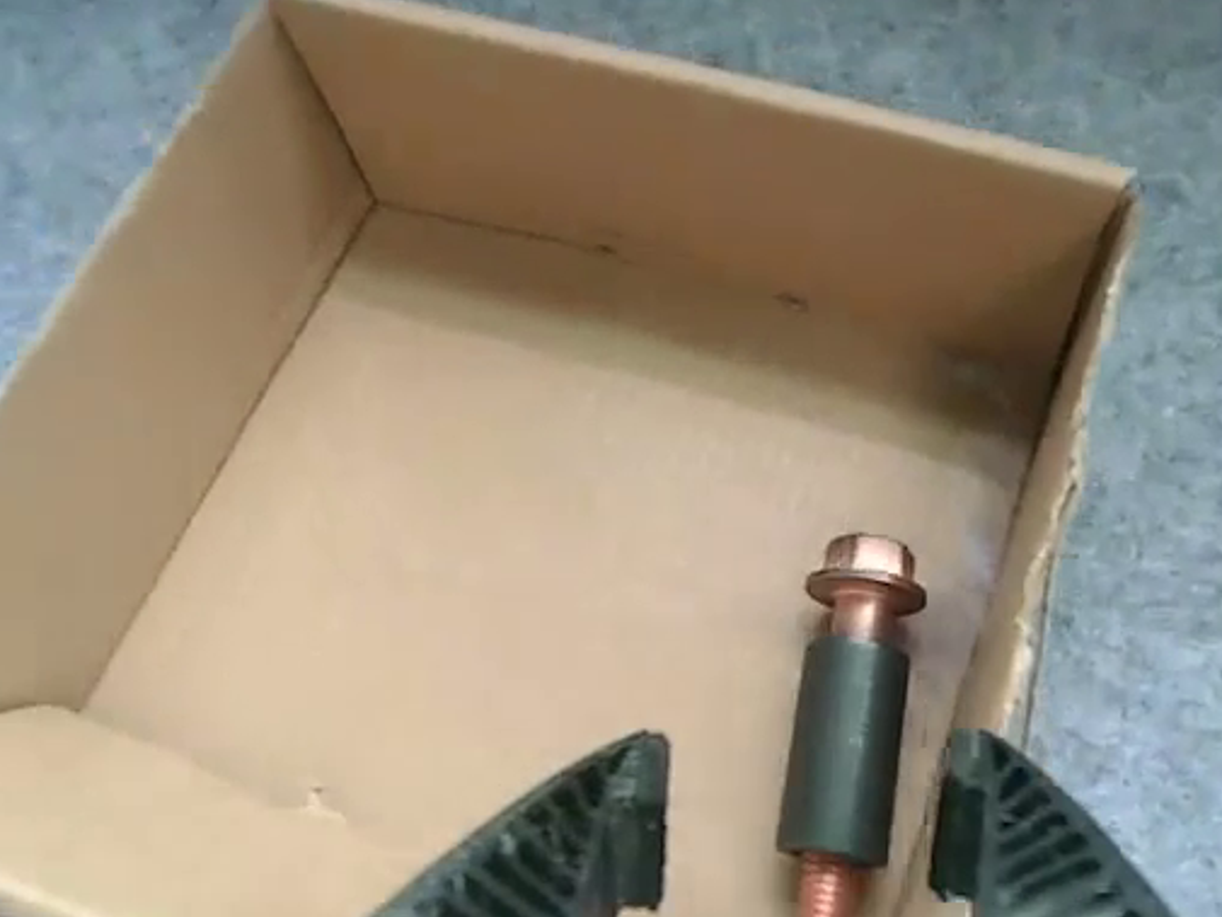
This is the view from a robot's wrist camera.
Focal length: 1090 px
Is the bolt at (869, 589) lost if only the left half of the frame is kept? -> Yes
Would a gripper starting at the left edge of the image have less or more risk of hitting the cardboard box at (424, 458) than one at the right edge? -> More
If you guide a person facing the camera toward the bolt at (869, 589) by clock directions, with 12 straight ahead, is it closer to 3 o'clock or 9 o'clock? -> 9 o'clock
